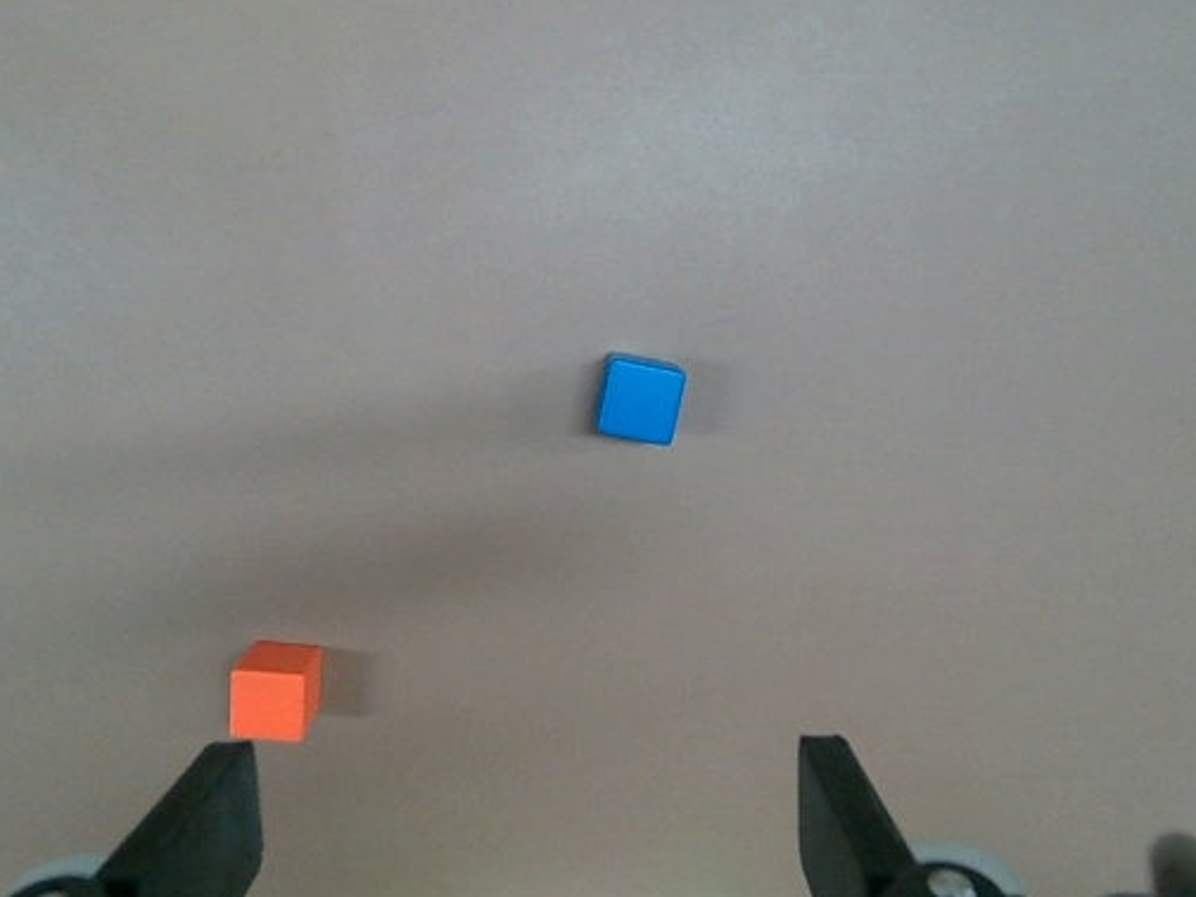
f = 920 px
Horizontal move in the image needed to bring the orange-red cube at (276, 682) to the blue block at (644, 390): right.
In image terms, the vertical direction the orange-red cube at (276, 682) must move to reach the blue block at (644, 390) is up.
